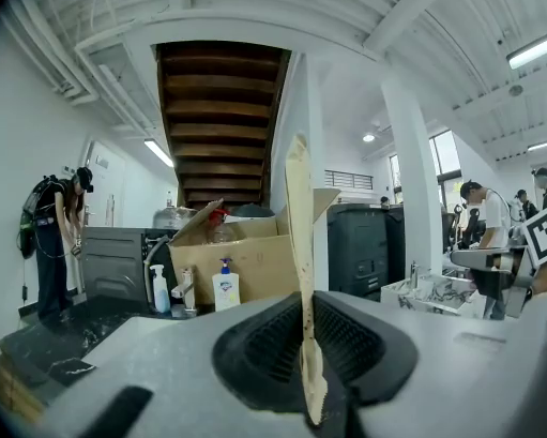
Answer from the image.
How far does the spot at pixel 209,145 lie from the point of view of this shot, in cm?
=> 192.6 cm
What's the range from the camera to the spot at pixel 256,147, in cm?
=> 202.0 cm
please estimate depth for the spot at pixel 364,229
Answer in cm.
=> 106.8 cm
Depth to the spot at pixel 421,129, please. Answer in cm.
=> 89.5 cm
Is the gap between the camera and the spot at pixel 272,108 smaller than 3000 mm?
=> yes
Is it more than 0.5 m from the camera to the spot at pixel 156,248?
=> yes
